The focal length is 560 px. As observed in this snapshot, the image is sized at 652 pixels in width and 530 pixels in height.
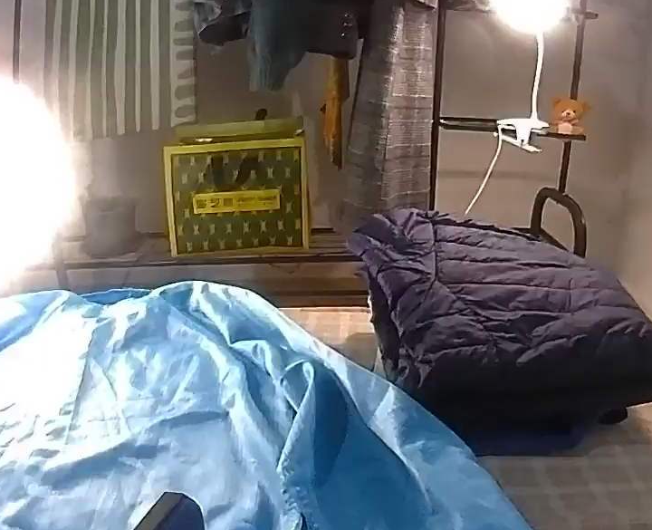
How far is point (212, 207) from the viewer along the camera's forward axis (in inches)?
50.82

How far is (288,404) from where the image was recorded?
0.539 metres

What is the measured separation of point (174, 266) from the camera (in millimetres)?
1334

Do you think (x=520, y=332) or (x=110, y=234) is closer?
(x=520, y=332)

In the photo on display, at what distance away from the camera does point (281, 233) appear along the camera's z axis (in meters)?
1.322

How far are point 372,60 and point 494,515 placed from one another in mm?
963

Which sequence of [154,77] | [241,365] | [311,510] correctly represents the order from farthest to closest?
[154,77]
[241,365]
[311,510]

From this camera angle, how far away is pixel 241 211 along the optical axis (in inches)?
51.11

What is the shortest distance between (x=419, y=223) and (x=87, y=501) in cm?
47.9

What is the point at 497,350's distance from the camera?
18.02 inches

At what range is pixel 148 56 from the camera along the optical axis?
1244 millimetres

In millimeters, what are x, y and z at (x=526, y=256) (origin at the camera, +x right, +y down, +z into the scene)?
(218, -11, 587)

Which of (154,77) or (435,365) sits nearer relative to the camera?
(435,365)

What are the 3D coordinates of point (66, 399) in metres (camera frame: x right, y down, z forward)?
(-0.299, 0.140, 0.576)

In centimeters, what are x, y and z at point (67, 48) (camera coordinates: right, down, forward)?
(-64.2, -52.6, 119.1)

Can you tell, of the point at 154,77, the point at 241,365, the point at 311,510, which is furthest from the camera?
the point at 154,77

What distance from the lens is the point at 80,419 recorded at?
1.800 feet

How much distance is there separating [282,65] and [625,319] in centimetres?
83.0

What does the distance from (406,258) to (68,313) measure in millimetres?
490

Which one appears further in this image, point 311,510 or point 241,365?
point 241,365

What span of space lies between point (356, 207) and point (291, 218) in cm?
18.4

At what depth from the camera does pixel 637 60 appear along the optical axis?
148.4 cm

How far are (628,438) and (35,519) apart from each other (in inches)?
22.47
